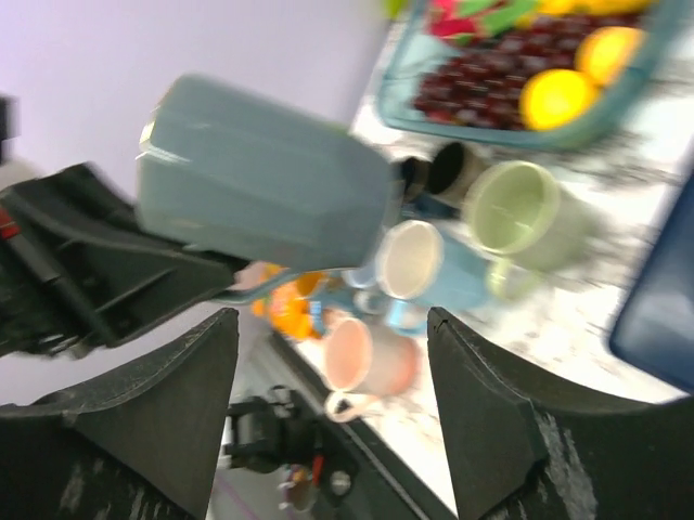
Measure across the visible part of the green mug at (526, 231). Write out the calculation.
Actual size: about 11.8 cm
Edges: (485, 171), (552, 269)
Size in pixels = sqrt((552 - 485)^2 + (269 - 171)^2) = 119 px
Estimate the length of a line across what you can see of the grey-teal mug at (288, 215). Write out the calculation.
Actual size: about 11.2 cm
Edges: (138, 160), (376, 248)
Size in pixels = sqrt((376 - 138)^2 + (248 - 160)^2) = 254 px
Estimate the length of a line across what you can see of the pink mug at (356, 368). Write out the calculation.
Actual size: about 11.6 cm
Edges: (323, 370), (417, 367)
Size in pixels = sqrt((417 - 323)^2 + (370 - 367)^2) = 94 px
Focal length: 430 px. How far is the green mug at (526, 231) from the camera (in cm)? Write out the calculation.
Distance = focal length * actual size / size in pixels = 430 * 11.8 / 119 = 42.6 cm
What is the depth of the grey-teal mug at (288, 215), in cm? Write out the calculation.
Distance = focal length * actual size / size in pixels = 430 * 11.2 / 254 = 19.0 cm
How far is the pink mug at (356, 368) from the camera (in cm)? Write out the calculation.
Distance = focal length * actual size / size in pixels = 430 * 11.6 / 94 = 53.1 cm
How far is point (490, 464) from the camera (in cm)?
8.2
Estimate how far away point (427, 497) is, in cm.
46.2
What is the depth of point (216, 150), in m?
0.17
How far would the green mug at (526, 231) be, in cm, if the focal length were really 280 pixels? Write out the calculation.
Distance = focal length * actual size / size in pixels = 280 * 11.8 / 119 = 27.8 cm
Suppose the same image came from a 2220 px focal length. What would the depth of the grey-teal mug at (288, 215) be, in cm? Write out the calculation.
Distance = focal length * actual size / size in pixels = 2220 * 11.2 / 254 = 97.9 cm
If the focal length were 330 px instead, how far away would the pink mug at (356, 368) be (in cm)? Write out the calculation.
Distance = focal length * actual size / size in pixels = 330 * 11.6 / 94 = 40.7 cm
